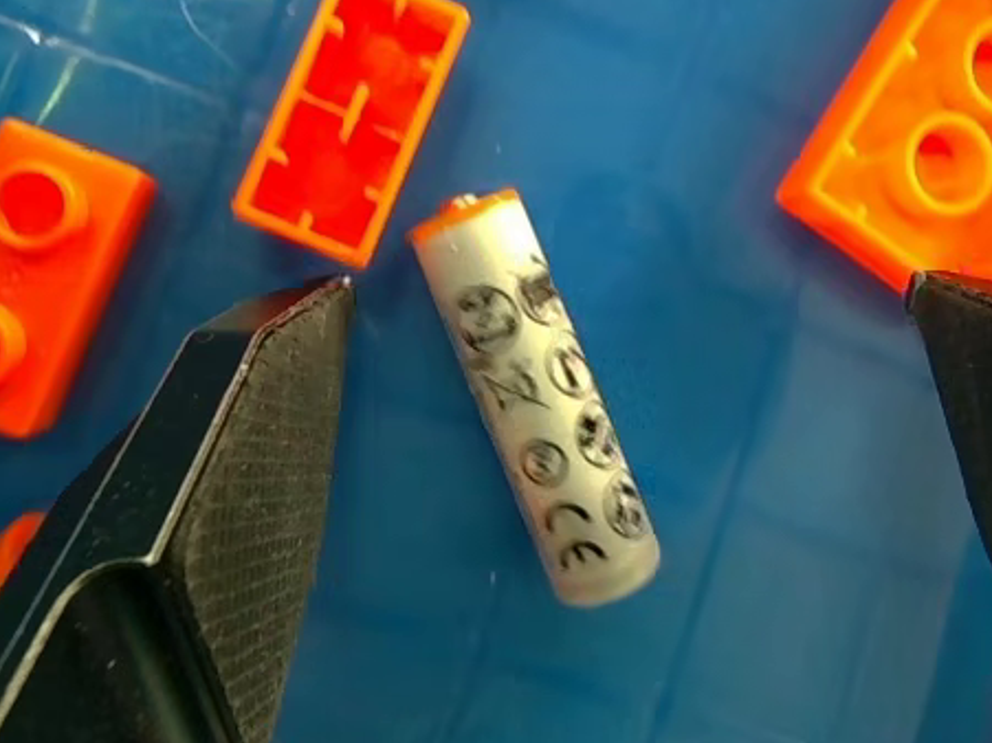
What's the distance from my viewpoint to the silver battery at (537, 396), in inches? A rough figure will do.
Looks like 4 inches.
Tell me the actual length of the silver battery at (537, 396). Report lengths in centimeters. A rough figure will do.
Approximately 5 centimeters.
